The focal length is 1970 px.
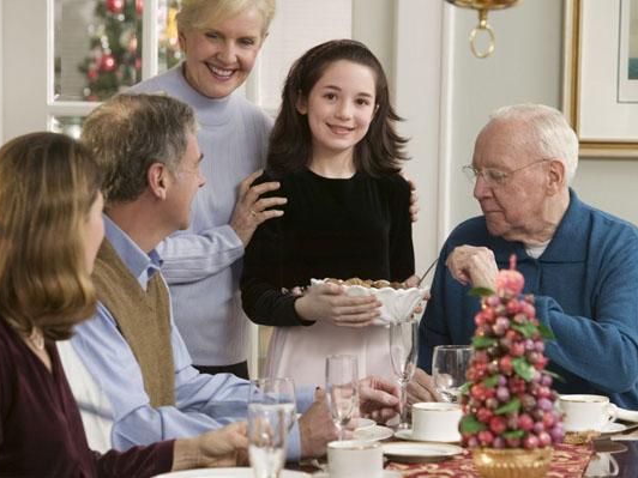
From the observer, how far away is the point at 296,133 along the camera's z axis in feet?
16.1

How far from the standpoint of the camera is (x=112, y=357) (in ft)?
10.8

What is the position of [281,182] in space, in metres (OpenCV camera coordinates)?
(-0.09, -0.14, 4.81)

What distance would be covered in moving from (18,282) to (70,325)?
0.45 feet

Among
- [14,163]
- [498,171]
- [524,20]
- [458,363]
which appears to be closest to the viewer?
[14,163]

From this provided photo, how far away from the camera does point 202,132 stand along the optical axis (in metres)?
4.93

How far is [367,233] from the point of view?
15.6 feet

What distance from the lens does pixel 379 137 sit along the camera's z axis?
5.00 metres

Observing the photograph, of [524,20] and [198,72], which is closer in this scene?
[198,72]

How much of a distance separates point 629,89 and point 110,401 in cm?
306

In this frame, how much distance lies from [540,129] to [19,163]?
2.09m

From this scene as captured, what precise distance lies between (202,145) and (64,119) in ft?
5.81

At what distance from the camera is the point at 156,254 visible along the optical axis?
149 inches

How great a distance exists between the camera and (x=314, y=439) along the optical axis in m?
3.30

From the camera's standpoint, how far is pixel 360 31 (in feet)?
19.9

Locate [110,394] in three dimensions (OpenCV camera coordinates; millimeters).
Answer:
(-344, 258, 3263)

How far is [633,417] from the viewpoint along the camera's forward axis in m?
3.79

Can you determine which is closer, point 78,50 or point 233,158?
point 233,158

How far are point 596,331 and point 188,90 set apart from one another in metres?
1.29

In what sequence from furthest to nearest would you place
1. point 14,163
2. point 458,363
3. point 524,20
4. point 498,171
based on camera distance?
point 524,20
point 498,171
point 458,363
point 14,163

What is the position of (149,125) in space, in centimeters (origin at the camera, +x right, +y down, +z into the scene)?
(-32, -21, 367)

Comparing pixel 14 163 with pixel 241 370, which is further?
pixel 241 370

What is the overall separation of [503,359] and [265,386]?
0.37m
